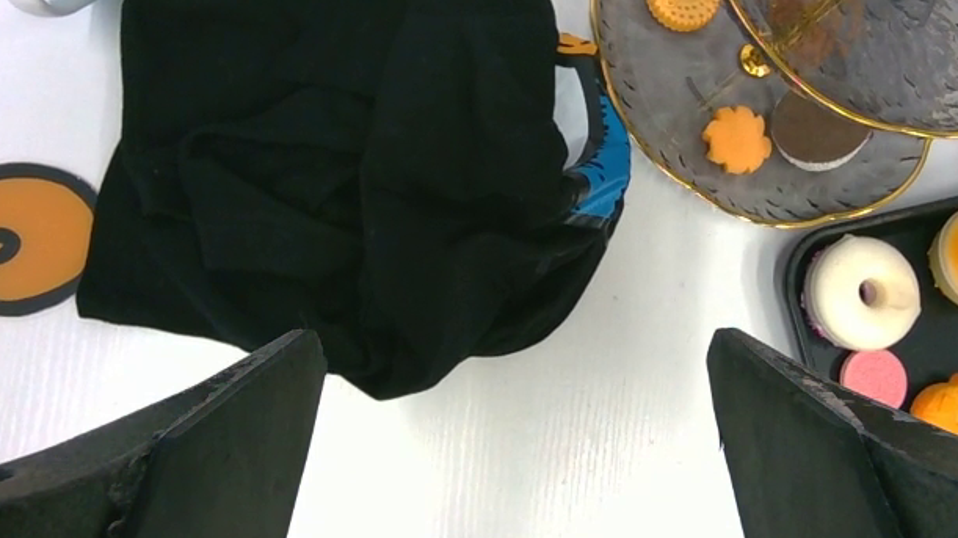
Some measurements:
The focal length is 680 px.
### Tell me whether the jaws would still fall short of the white donut at column 861, row 284 once pushed 0.11 m along their axis.
Options: Yes | No
Yes

### How far away does the black cloth at column 339, row 195 sit from the point where this was shot?
Options: 0.695 m | 0.341 m
0.341 m

### To get my fingers lined up with the white donut at column 861, row 284, which way and how far do I move sideways?
Options: right by 0.210 m | left by 0.210 m
right by 0.210 m

### Is the black cloth at column 339, row 195 on the left or right of the gripper as seen in the photo?
Options: left | right
left

